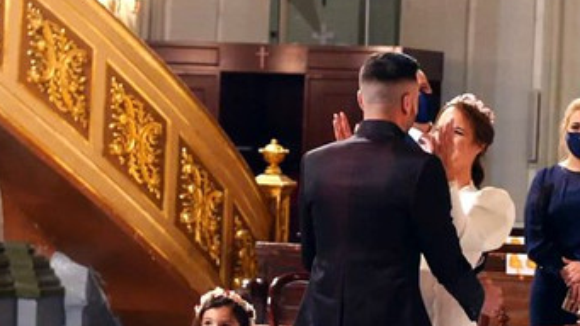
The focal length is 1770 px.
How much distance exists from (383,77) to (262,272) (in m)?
5.77

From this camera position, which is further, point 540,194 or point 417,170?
point 540,194

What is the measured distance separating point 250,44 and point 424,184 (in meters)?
10.3

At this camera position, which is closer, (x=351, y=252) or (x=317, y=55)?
(x=351, y=252)

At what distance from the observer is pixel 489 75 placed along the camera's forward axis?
54.3ft

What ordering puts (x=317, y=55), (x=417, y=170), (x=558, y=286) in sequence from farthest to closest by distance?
(x=317, y=55), (x=558, y=286), (x=417, y=170)

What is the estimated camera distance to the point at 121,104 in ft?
36.5

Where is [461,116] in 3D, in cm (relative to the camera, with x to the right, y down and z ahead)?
(62, -17, 633)

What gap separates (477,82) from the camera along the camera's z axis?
54.4 feet

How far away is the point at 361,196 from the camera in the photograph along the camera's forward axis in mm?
5400

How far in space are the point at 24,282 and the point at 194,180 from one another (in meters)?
1.27

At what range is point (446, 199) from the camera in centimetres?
541

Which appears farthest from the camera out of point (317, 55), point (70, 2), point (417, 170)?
point (317, 55)

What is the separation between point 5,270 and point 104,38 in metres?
1.62

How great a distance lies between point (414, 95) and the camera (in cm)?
544

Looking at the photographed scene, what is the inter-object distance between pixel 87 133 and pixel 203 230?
1231 mm

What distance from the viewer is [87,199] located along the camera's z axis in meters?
11.0

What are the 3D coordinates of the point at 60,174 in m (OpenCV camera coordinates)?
(-1.39, 0.07, 10.87)

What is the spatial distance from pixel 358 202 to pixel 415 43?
449 inches

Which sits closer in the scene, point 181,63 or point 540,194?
point 540,194

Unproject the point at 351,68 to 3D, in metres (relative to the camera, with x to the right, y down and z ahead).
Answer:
(0.52, -0.81, 15.17)

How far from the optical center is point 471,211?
613 cm

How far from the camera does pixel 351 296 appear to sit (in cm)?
545
